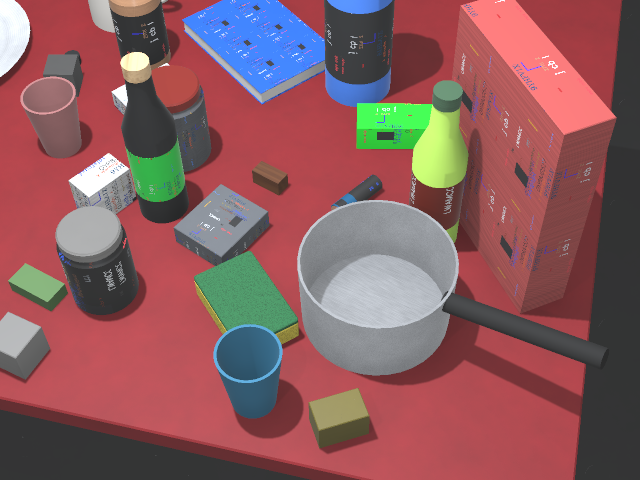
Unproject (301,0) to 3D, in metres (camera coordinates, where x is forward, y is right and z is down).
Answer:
(1.484, -0.027, -0.352)

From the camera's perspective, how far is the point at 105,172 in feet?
3.932

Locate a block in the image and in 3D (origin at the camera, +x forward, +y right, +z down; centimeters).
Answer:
[339,417], at (101.0, 2.0, 17.8)

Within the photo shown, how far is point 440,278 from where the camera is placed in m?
1.136

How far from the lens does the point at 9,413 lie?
6.650 ft

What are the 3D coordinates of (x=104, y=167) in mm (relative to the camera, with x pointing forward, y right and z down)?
(1204, -257, -87)

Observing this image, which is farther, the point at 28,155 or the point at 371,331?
the point at 28,155

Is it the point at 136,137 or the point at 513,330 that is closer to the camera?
the point at 513,330

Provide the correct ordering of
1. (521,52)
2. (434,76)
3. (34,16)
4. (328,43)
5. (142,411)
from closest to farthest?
(521,52)
(142,411)
(328,43)
(434,76)
(34,16)

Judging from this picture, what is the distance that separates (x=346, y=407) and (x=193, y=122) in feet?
1.338

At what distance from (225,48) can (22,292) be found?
0.454 m

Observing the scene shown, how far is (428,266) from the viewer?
115.2 cm

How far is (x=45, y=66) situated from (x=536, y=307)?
71.3cm

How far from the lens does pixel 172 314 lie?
1138 mm

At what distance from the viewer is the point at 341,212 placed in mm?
1113

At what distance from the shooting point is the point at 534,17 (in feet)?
4.765

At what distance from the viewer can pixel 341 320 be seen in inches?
39.98

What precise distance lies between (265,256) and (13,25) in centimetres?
55.5
